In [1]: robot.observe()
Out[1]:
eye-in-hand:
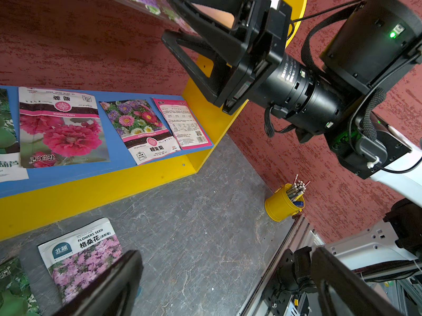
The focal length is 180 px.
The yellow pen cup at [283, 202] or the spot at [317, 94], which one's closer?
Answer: spot at [317, 94]
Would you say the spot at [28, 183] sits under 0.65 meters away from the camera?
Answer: Yes.
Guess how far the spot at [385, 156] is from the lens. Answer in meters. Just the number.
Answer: 0.169
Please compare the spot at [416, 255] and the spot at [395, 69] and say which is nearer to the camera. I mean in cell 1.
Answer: spot at [395, 69]
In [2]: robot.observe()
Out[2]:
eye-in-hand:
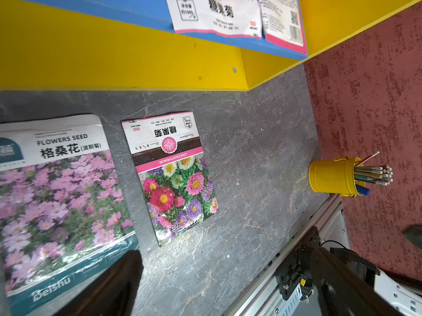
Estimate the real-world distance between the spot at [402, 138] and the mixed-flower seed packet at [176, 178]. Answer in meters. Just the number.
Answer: 0.607
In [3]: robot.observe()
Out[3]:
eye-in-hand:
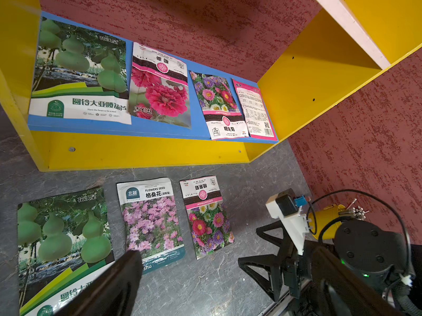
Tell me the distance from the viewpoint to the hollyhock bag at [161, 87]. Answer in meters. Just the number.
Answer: 0.355
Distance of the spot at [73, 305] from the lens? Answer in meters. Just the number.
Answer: 0.066
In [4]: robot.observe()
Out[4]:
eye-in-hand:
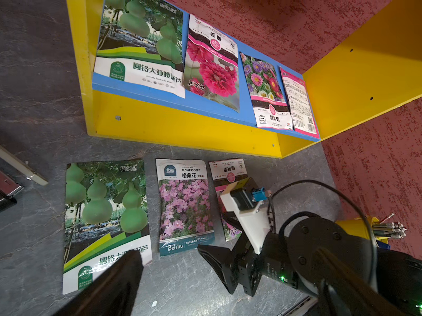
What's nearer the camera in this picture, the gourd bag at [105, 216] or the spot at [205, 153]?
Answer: gourd bag at [105, 216]
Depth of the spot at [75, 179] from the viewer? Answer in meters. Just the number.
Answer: 0.302
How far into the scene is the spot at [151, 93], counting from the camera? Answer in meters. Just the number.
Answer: 0.254
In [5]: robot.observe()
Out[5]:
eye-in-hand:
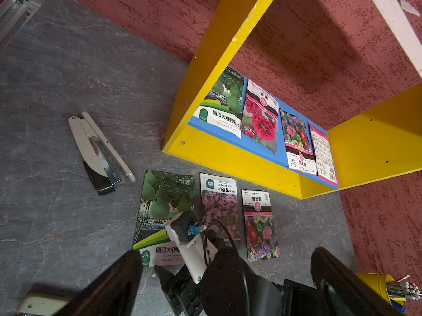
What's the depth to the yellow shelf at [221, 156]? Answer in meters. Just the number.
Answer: 0.501
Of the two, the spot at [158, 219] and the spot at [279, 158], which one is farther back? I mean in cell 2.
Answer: spot at [279, 158]
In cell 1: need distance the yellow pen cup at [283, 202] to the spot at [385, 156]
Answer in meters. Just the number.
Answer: 0.471
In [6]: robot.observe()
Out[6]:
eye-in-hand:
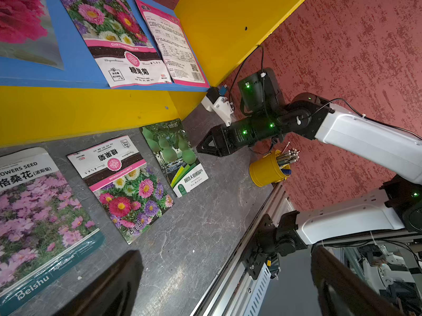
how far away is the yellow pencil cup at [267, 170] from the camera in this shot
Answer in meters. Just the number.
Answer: 0.592
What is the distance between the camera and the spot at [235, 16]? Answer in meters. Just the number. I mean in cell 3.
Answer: 0.533
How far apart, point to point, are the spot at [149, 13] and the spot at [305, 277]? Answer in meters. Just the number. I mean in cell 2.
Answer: 0.532
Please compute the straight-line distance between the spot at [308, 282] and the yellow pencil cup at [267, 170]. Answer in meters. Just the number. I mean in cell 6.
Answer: 0.424
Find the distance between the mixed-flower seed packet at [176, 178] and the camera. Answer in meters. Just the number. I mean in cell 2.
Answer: 0.285
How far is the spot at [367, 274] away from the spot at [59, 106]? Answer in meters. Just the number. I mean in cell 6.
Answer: 1.554
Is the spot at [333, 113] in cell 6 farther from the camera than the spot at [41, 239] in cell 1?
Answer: No.
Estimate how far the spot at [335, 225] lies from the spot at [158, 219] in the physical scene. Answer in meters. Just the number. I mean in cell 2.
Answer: 0.613
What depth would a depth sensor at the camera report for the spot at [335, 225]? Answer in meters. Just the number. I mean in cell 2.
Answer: 0.580
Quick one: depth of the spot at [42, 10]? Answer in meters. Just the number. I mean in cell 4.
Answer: 0.367
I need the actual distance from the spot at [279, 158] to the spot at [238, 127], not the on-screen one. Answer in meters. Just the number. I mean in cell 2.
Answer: 0.150
